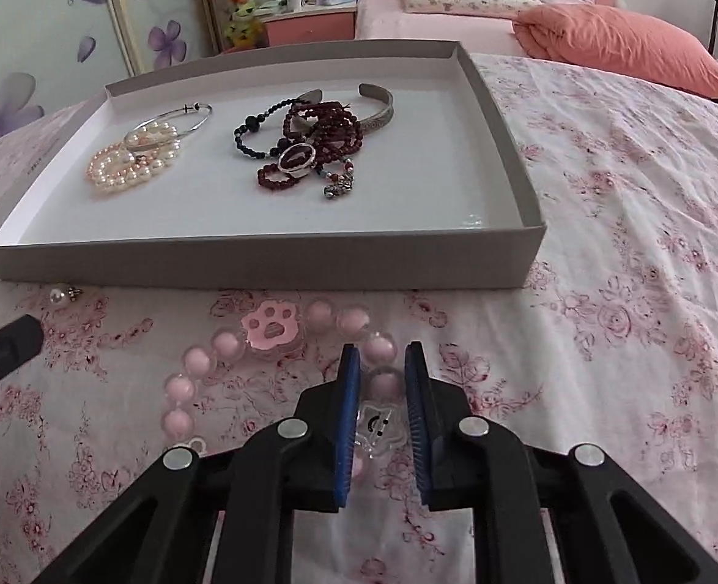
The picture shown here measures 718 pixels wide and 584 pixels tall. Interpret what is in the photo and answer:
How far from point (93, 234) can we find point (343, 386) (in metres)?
0.187

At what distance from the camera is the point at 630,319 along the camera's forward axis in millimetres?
129

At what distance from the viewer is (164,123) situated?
9.07 inches

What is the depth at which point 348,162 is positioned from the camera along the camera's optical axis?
189mm

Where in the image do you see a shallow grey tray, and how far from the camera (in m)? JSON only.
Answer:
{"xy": [260, 261], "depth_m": 0.133}

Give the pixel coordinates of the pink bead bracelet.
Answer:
(188,362)

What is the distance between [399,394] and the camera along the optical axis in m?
0.122

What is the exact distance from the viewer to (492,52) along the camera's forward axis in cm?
101.0

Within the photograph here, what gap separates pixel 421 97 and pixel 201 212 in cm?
16.5

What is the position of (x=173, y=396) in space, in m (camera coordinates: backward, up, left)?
(-0.128, -0.041, 0.070)

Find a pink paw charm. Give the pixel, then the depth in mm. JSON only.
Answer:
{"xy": [274, 327], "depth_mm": 138}

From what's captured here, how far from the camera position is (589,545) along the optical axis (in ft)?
0.145

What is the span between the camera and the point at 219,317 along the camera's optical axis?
5.76 inches

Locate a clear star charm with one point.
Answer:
[377,423]

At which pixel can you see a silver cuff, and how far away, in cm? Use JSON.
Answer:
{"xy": [380, 114], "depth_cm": 20.8}

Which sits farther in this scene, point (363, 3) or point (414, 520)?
point (363, 3)

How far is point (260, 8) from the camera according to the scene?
4.709ft

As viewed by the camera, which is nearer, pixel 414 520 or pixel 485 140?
pixel 414 520

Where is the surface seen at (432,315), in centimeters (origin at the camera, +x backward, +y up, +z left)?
(-14.1, -0.9, -2.7)

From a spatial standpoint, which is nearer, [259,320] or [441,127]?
[259,320]

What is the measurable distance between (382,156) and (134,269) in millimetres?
139

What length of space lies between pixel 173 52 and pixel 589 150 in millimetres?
1892
